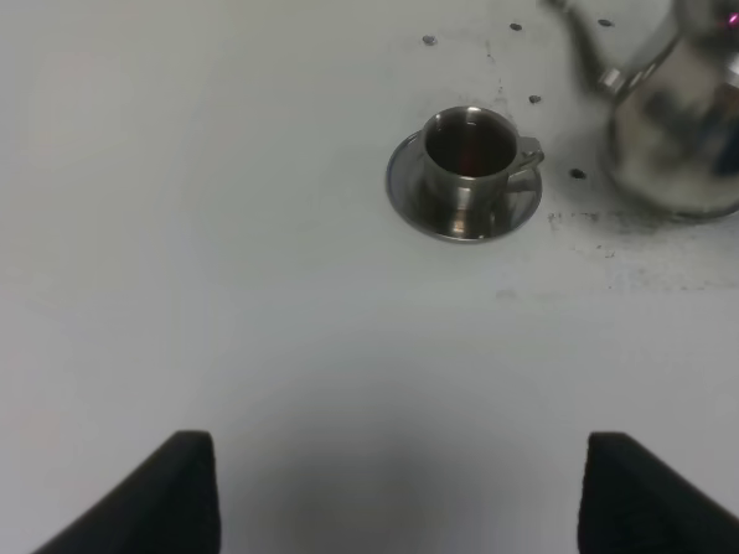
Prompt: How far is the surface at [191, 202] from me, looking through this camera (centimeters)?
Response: around 43.9 cm

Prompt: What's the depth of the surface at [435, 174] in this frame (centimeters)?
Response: around 41.2 cm

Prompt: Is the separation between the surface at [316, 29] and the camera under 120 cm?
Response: yes

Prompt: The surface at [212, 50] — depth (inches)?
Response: around 20.2 in

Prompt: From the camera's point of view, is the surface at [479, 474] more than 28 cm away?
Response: yes

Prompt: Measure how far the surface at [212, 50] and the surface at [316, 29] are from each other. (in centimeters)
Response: around 7.3 cm

